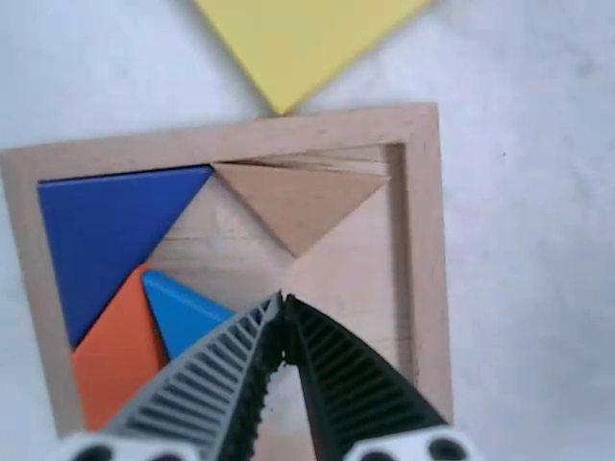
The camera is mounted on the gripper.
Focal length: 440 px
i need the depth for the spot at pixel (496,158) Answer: 4.7 inches.
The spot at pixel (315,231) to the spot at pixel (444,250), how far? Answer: 1.4 inches.
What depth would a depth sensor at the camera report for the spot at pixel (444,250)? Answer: 4.6 inches.
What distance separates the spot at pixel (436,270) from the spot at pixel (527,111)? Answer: 1.9 inches.
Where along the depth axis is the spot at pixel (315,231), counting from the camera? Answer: 4.6 inches.
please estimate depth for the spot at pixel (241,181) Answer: 4.4 inches.
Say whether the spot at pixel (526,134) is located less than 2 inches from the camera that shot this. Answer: No.
